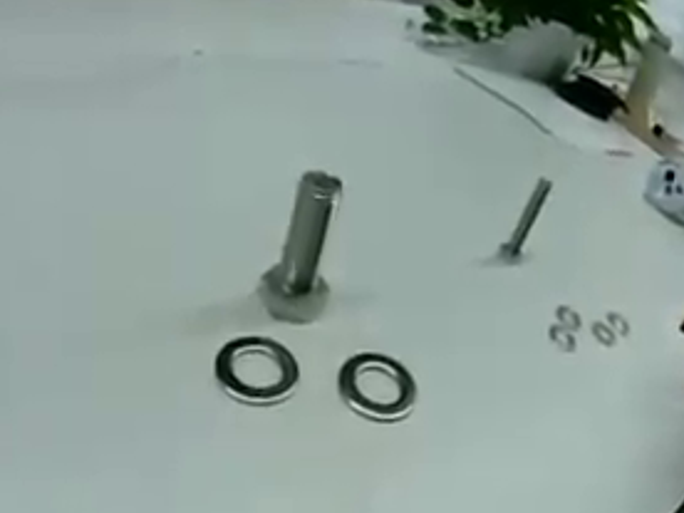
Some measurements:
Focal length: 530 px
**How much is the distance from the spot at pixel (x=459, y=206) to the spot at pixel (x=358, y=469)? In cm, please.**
About 24.7 cm, straight-line.

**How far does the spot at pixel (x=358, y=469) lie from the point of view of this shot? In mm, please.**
About 193 mm from the camera.

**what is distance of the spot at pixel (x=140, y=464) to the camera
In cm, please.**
The camera is 16.7 cm from the spot at pixel (x=140, y=464).

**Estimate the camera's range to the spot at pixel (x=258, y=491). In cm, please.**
It's 17.4 cm away.

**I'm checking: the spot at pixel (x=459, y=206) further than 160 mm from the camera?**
Yes

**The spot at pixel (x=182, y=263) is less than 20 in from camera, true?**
Yes

